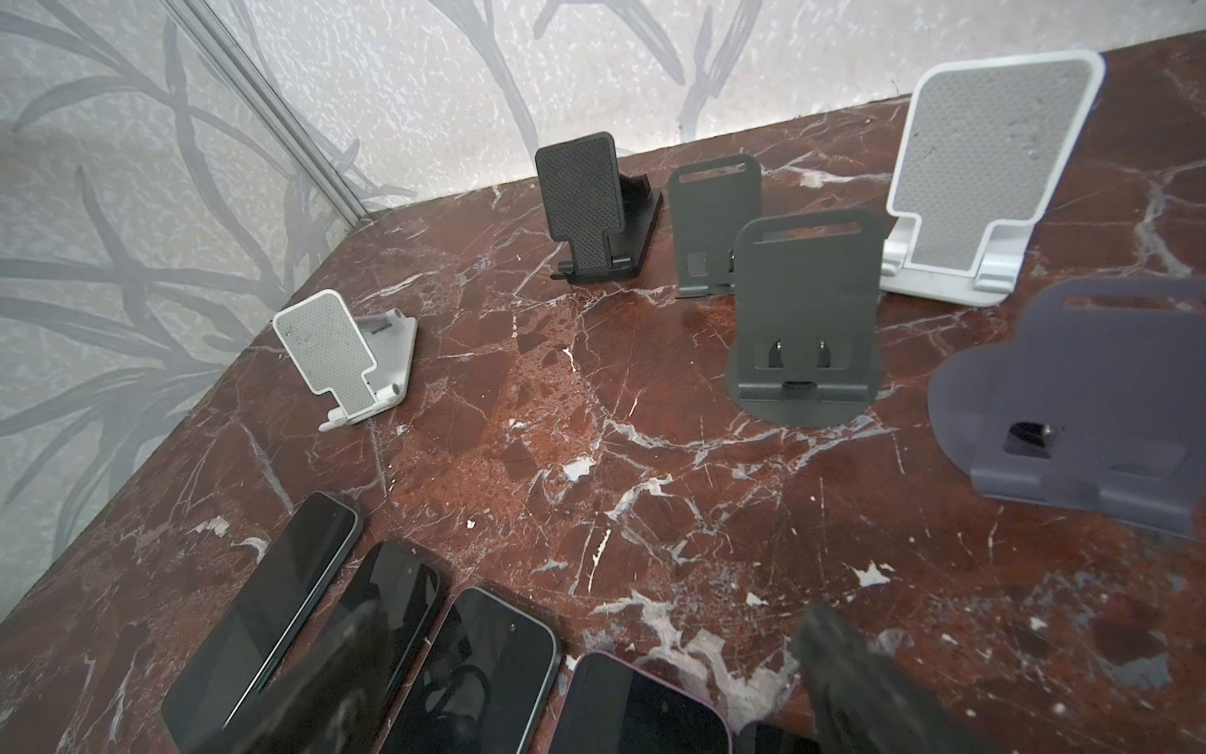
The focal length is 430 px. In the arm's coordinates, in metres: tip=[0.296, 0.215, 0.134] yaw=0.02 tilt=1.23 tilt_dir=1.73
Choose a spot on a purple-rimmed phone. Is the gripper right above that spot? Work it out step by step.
Purple-rimmed phone: pixel (646, 712)
Where the gripper would land: (687, 699)
Offset right in the picture: about -0.019 m
Offset up in the picture: about -0.004 m
Picture right, in the arm's axes = (cos(yaw), sin(yaw)) = (cos(0.02), sin(0.02)) = (1.000, 0.020)
Picture up, in the arm's axes = (-sin(yaw), cos(yaw)) = (-0.020, 1.000)
Move = offset right * picture right + offset up * picture up = -0.019 * (1.000, 0.020) + (-0.004) * (-0.020, 1.000) = (-0.019, -0.004) m
Goal = tip + move = (0.296, 0.215) + (-0.019, -0.004) = (0.277, 0.211) m
Distance to move = sqrt((-0.019)^2 + (-0.004)^2) = 0.019 m
Lined up (within 0.02 m)? 0.019 < 0.02, so yes
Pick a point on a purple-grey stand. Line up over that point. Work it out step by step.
Purple-grey stand: pixel (1084, 398)
Where the gripper would land: (687, 699)
Offset right in the picture: about 0.157 m
Offset up in the picture: about 0.066 m
Picture right, in the arm's axes = (cos(yaw), sin(yaw)) = (cos(0.02), sin(0.02)) = (1.000, 0.020)
Picture up, in the arm's axes = (-sin(yaw), cos(yaw)) = (-0.020, 1.000)
Move = offset right * picture right + offset up * picture up = 0.157 * (1.000, 0.020) + 0.066 * (-0.020, 1.000) = (0.156, 0.069) m
Goal = tip + move = (0.296, 0.215) + (0.156, 0.069) = (0.452, 0.284) m
Distance to move = sqrt(0.156^2 + 0.069^2) = 0.171 m
Lined up already (within 0.02 m)? 0.171 >= 0.02, so no
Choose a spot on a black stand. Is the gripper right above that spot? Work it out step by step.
Black stand: pixel (588, 203)
Where the gripper would land: (687, 699)
Offset right in the picture: about -0.017 m
Offset up in the picture: about 0.295 m
Picture right, in the arm's axes = (cos(yaw), sin(yaw)) = (cos(0.02), sin(0.02)) = (1.000, 0.020)
Picture up, in the arm's axes = (-sin(yaw), cos(yaw)) = (-0.020, 1.000)
Move = offset right * picture right + offset up * picture up = -0.017 * (1.000, 0.020) + 0.295 * (-0.020, 1.000) = (-0.023, 0.295) m
Goal = tip + move = (0.296, 0.215) + (-0.023, 0.295) = (0.273, 0.510) m
Distance to move = sqrt((-0.023)^2 + 0.295^2) = 0.296 m
Lined up (within 0.02 m)? 0.296 >= 0.02, so no
